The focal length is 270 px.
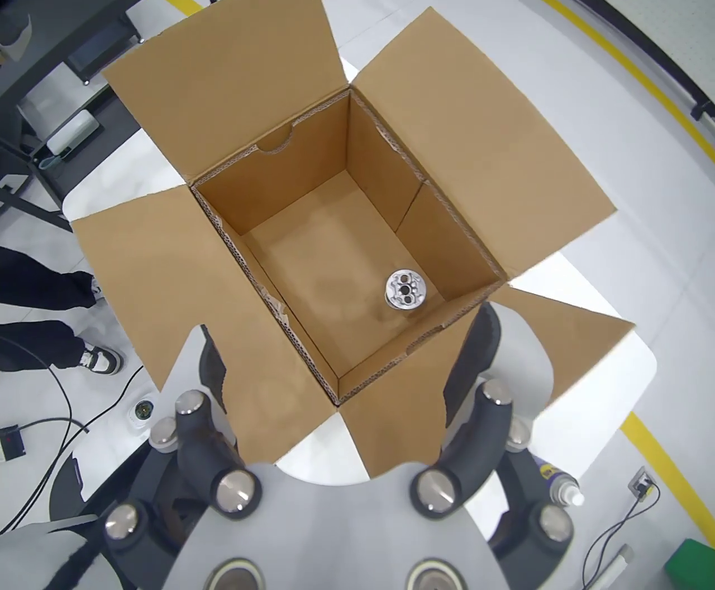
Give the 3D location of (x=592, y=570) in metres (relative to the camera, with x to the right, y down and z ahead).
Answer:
(0.974, 1.119, 0.949)

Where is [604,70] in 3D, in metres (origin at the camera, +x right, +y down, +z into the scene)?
(1.434, -1.283, 1.345)

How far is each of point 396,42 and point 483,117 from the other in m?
0.140

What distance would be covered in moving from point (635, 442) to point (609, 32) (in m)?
2.277

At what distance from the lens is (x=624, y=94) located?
1.330 m

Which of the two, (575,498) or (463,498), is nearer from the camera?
(463,498)

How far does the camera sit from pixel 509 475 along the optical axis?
2.94 inches

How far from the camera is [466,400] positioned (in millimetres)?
80

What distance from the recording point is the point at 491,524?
40.6cm

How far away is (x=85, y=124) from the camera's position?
2.334 feet

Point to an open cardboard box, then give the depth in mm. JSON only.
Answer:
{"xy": [313, 184], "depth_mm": 452}

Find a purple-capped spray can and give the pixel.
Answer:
(552,482)

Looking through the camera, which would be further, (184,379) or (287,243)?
(287,243)

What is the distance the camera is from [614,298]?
115.3cm

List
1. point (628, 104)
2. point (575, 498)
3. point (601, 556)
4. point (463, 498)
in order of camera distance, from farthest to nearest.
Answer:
point (628, 104)
point (601, 556)
point (575, 498)
point (463, 498)

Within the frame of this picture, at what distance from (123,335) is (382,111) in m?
1.220

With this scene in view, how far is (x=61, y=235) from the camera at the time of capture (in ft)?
3.432

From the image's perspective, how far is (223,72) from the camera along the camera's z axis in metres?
0.257

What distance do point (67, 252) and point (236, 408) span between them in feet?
4.490
